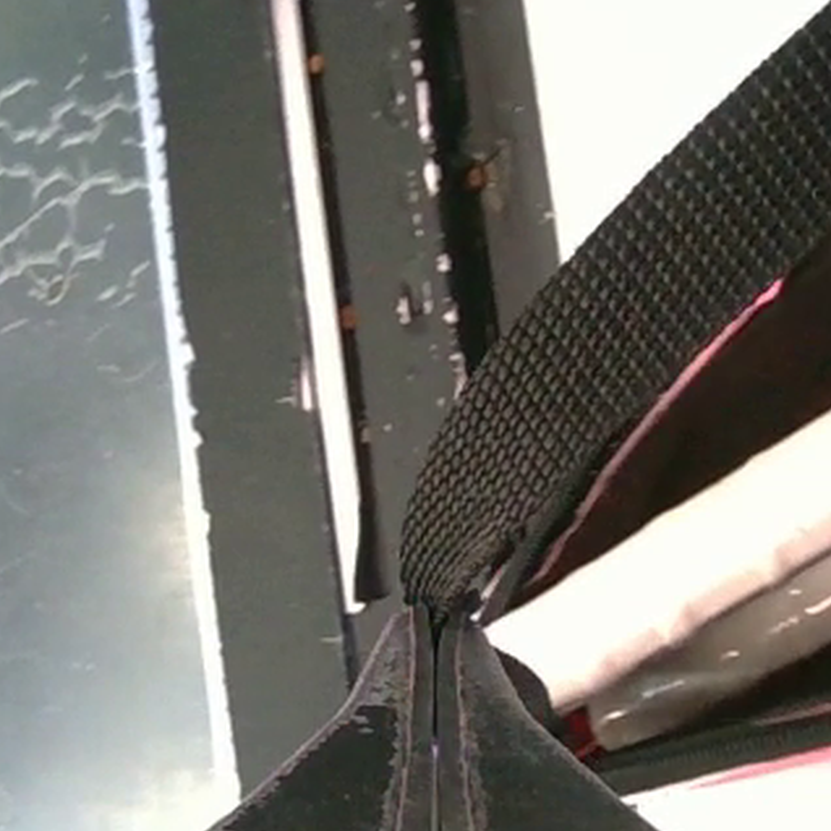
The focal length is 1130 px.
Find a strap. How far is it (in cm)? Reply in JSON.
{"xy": [795, 147], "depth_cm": 11.9}
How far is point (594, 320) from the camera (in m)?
0.13
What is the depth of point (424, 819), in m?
0.08
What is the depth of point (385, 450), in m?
0.40
